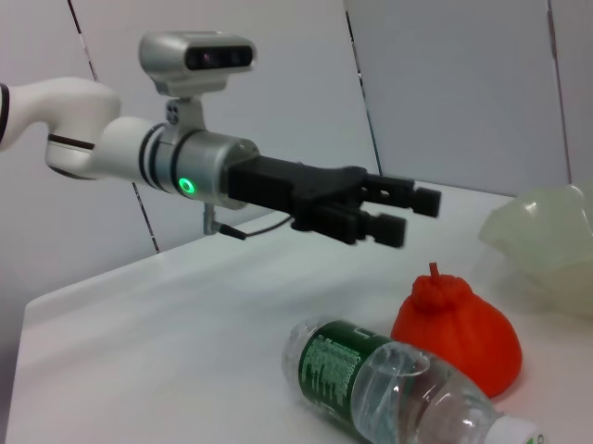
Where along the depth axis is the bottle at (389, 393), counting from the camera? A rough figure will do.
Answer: 308 mm
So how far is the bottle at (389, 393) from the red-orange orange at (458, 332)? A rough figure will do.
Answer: 76 mm
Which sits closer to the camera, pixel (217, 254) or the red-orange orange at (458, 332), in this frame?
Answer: the red-orange orange at (458, 332)
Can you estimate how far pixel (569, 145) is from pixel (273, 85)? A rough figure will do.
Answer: 455 mm
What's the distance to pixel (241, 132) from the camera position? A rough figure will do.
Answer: 879 mm
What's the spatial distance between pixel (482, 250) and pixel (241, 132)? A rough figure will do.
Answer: 445 mm
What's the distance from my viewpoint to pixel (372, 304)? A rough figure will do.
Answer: 522 mm
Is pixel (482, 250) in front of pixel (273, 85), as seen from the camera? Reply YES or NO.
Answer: YES
